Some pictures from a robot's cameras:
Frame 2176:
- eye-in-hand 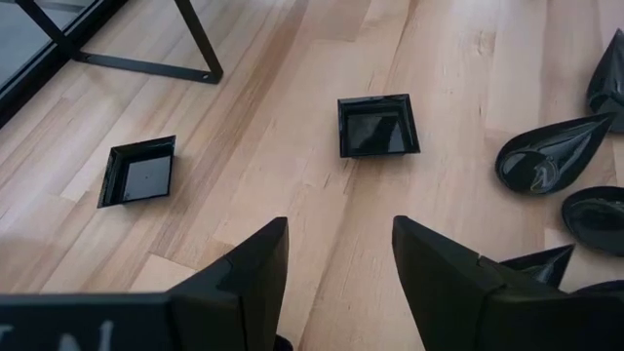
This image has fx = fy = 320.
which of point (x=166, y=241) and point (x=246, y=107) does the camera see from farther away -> Point (x=246, y=107) is farther.
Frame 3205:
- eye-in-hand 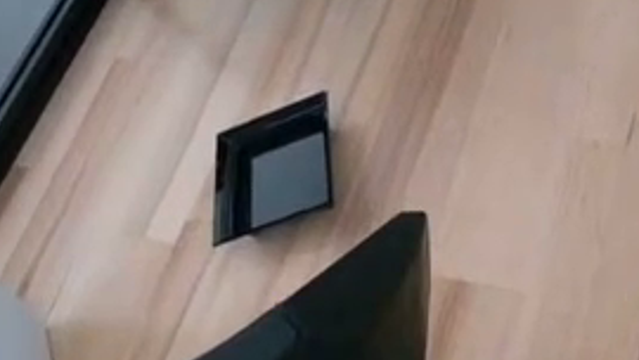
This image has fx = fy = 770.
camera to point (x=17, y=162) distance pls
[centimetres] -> 50.0 cm from the camera.
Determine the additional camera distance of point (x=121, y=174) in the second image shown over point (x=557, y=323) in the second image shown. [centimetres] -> Point (x=121, y=174) in the second image shown sits 17.1 cm further back.
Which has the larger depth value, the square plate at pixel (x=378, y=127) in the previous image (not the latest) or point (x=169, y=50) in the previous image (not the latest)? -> Point (x=169, y=50) in the previous image (not the latest) is the farther one.
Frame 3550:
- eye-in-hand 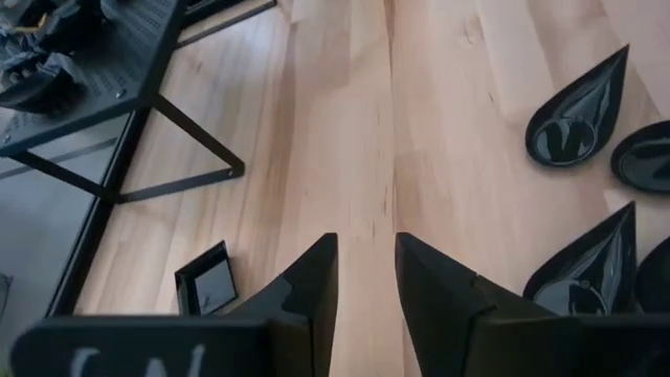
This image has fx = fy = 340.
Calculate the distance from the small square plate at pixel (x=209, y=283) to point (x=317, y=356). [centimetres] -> My estimate is 28.3 cm.
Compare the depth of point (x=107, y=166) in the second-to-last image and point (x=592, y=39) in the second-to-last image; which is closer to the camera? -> point (x=592, y=39) in the second-to-last image
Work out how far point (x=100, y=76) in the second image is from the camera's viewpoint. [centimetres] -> It's 49.9 cm away.
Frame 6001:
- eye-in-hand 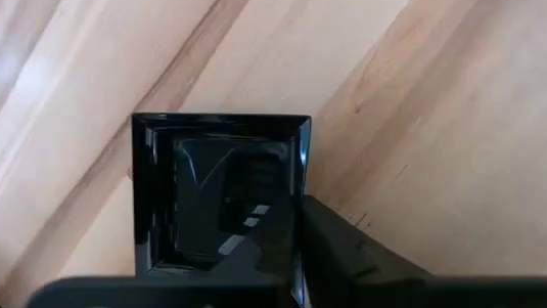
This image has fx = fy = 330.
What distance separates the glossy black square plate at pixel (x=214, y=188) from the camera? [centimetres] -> Its depth is about 11.2 cm.
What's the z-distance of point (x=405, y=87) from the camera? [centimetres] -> The camera is 10.5 cm from point (x=405, y=87).
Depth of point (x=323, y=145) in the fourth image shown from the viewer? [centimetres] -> Its depth is about 11.3 cm.
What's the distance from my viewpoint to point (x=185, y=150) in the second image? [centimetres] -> The camera is 42.5 cm from point (x=185, y=150) in the second image.
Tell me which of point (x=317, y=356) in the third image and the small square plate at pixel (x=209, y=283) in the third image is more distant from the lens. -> The small square plate at pixel (x=209, y=283) in the third image is further away.
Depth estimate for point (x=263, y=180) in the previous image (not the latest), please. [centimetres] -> Depth: 35.8 cm.
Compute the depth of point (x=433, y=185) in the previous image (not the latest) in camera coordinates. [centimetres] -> Its depth is about 27.4 cm.
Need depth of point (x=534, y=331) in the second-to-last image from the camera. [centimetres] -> It's about 4.2 cm away.
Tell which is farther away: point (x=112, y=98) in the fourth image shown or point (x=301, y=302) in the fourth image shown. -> Looks like point (x=112, y=98) in the fourth image shown.
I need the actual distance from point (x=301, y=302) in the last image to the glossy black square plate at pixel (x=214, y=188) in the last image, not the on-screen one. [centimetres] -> roughly 4.7 cm
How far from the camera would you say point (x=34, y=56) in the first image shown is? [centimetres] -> 37.1 cm from the camera.
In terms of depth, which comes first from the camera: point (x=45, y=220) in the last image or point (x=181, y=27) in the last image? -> That would be point (x=181, y=27) in the last image.
